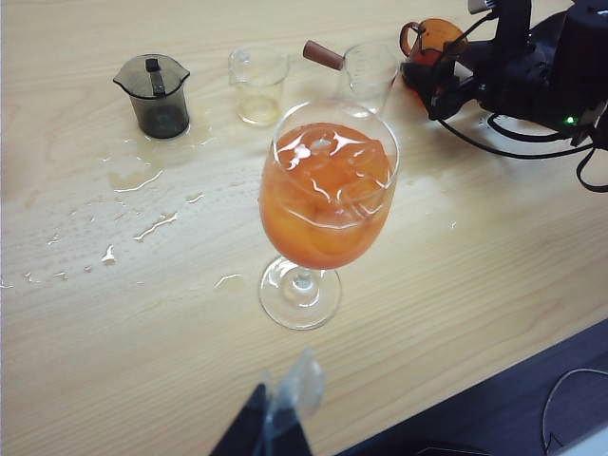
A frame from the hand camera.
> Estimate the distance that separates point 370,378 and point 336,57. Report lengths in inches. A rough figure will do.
Around 13 in.
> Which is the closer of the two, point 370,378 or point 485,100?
Point 370,378, it seems.
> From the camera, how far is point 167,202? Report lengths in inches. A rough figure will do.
Its depth is about 16 in.
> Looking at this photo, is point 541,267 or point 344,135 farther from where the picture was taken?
Farther: point 541,267
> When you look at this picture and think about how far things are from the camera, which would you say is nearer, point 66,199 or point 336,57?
Point 66,199 is closer to the camera.
